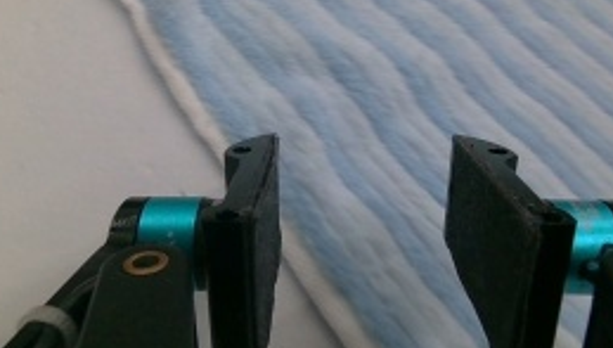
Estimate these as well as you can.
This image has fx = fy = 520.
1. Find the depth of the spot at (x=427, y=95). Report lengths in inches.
6.4 in or so.
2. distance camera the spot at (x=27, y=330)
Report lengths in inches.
That's 2.5 in.
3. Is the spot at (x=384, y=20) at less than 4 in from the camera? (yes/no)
no
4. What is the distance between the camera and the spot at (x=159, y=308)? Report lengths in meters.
It's 0.062 m away.
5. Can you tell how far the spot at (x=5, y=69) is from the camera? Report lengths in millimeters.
It's 143 mm away.
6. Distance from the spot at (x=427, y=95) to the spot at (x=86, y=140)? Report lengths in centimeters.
My estimate is 10.2 cm.
